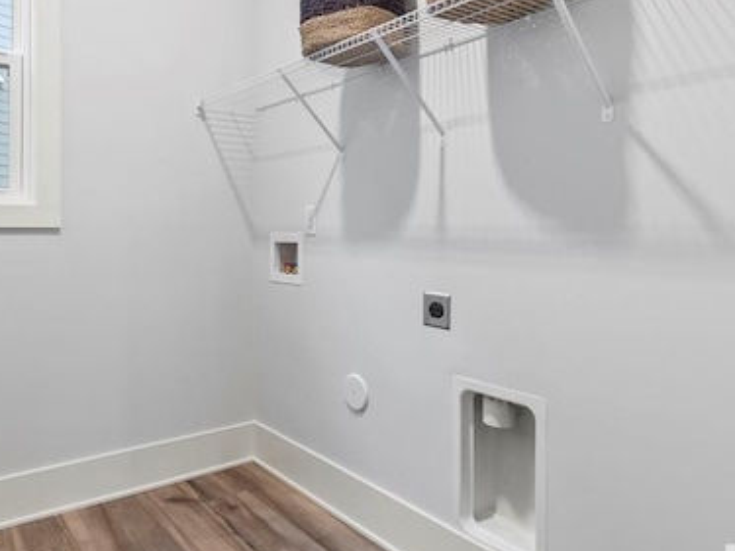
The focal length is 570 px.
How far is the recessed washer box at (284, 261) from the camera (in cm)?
231.6
